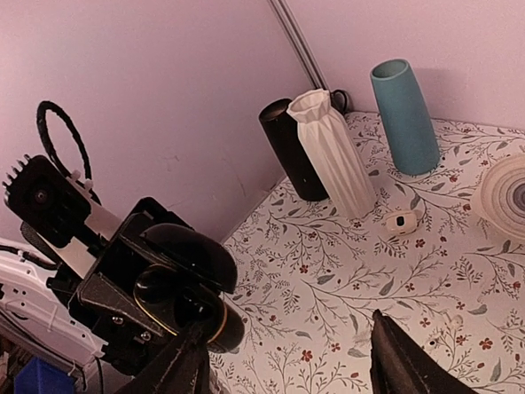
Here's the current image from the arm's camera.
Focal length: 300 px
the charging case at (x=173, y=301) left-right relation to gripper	left
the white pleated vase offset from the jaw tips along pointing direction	0.37 m
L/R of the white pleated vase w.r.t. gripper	right
